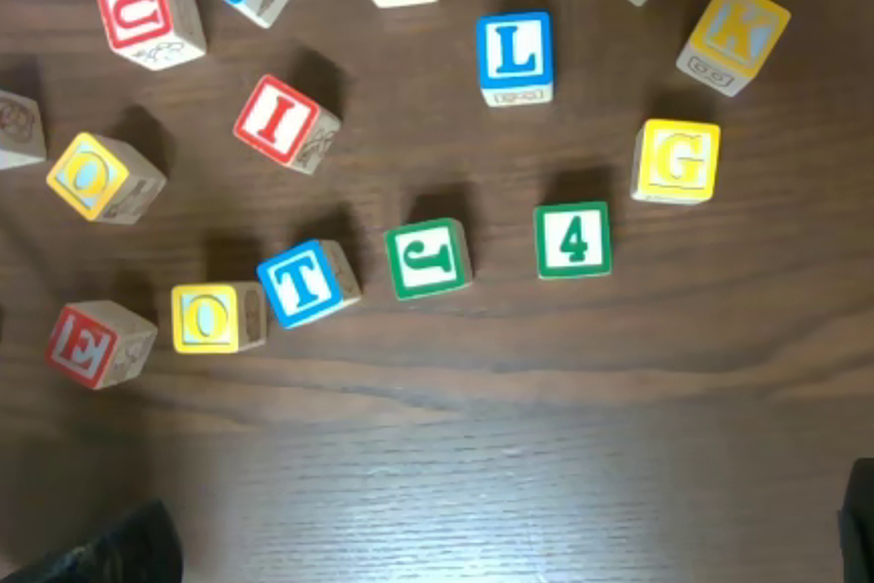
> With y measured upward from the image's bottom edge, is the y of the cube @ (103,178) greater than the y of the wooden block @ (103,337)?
Yes
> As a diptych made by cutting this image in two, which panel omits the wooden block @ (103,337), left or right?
Right
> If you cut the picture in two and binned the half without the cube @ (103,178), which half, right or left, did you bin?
Right
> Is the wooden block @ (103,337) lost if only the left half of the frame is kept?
No
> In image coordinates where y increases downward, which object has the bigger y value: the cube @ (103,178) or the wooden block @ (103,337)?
The wooden block
